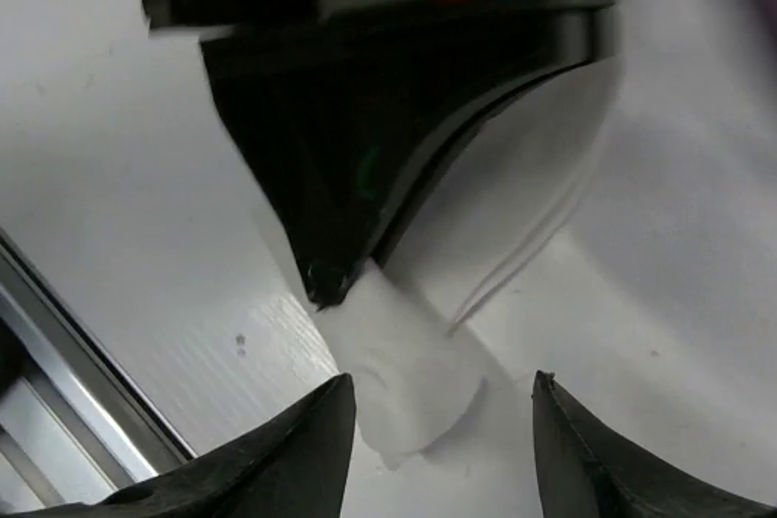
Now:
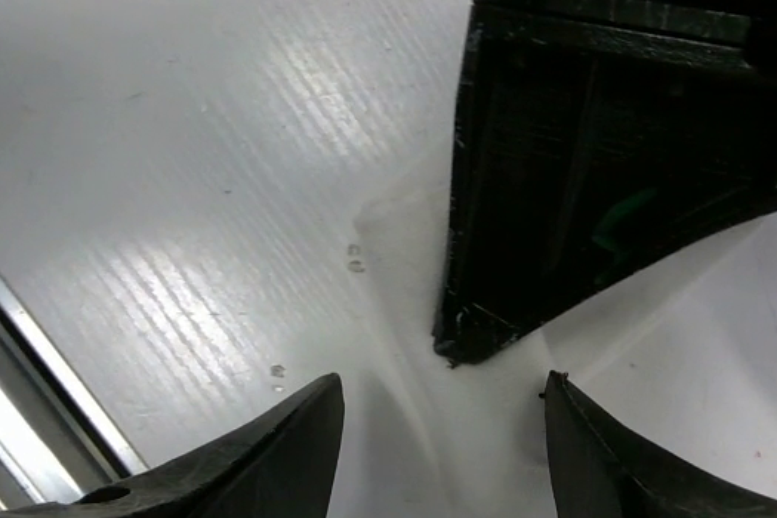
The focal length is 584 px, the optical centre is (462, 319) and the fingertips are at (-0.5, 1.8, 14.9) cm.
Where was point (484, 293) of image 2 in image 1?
[317, 250]
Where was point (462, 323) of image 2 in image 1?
[313, 276]
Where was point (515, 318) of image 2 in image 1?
[342, 264]
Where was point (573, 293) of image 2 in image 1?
[362, 235]
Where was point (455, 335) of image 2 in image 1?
[313, 286]
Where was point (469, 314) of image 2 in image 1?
[314, 268]
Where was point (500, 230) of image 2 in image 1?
[295, 204]
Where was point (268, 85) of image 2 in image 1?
[208, 147]
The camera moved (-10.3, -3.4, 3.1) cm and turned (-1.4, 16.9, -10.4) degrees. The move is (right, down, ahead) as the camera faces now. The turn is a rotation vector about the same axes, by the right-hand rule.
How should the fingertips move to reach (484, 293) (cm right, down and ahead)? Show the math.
Match in image 1: (317, 250)
Lens distortion: small
Corrected for the turn = (317, 250) rotated by (1.4, -16.9, 10.4) degrees = (133, 180)
Shift in x = 133 - 484 = -351 px
Pixels from centre = 133 - 462 = -329 px
Depth = (focal length * move right - pixels from centre * move ahead) / shift = (584 * (-10.3) - (-329) * 3.1) / (-351) = (-6015.2 - (-1019.9)) / (-351) = -4995.3 / (-351) = 14.2 cm
Right of the camera = (x - centre x) * depth / focal length = (484 - 462) * 14.2 / 584 = 0.5 cm
Down from the camera = (y - centre y) * depth / focal length = (293 - 319) * 14.2 / 584 = -0.6 cm
From the fingertips = (right, down, depth) - fingertips = (0.5, -0.6, 14.2) - (-0.5, 1.8, 14.9) = (1.0, -2.4, -0.7) cm
Would closing now pinch that exact spot? no
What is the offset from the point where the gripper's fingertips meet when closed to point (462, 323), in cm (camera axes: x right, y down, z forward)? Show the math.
Match in image 1: (313, 276)
Lens distortion: small
Corrected for the turn = (313, 276) rotated by (1.4, -16.9, 10.4) degrees = (122, 208)
Shift in x = 122 - 462 = -340 px
Pixels from centre = 122 - 462 = -340 px
Depth = (focal length * move right - pixels from centre * move ahead) / shift = (584 * (-10.3) - (-340) * 3.1) / (-340) = (-6015.2 - (-1054)) / (-340) = -4961.2 / (-340) = 14.6 cm
Right of the camera = (x - centre x) * depth / focal length = (462 - 462) * 14.6 / 584 = 0.0 cm
Down from the camera = (y - centre y) * depth / focal length = (323 - 319) * 14.6 / 584 = 0.1 cm
From the fingertips = (right, down, depth) - fingertips = (0.0, 0.1, 14.6) - (-0.5, 1.8, 14.9) = (0.5, -1.7, -0.3) cm
Would closing now pinch that exact spot? maybe
